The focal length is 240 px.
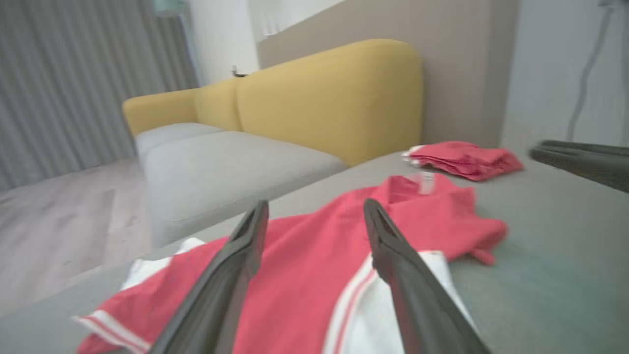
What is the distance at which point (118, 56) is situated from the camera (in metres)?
2.665

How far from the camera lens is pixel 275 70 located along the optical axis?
3.732 feet

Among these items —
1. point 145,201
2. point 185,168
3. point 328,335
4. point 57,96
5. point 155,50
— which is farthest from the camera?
point 155,50

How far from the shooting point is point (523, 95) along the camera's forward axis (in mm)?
837

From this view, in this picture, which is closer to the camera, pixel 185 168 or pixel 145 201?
pixel 185 168

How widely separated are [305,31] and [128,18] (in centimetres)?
274.1

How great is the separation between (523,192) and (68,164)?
3900mm

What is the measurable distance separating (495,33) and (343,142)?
1.821 ft

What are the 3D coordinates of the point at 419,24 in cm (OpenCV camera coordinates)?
(36.2, -56.5, 81.3)

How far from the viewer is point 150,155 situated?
1179 millimetres

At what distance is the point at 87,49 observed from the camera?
2488mm

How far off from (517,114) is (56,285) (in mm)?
1865

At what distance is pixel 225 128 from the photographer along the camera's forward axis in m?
1.818

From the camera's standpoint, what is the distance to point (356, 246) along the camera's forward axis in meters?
0.257

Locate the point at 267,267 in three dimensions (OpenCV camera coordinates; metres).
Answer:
(-0.044, 0.076, 0.224)

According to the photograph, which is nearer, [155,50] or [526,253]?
[526,253]

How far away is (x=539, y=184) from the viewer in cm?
38.8

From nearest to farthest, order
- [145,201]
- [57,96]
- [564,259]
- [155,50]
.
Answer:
[564,259] < [145,201] < [57,96] < [155,50]

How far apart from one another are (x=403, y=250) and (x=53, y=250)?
1.687m

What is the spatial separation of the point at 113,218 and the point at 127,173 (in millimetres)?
1111

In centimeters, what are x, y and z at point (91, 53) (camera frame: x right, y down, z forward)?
(-247.6, -148.5, 251.6)

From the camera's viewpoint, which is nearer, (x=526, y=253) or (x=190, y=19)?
(x=526, y=253)

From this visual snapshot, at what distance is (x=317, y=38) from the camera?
4.000 ft
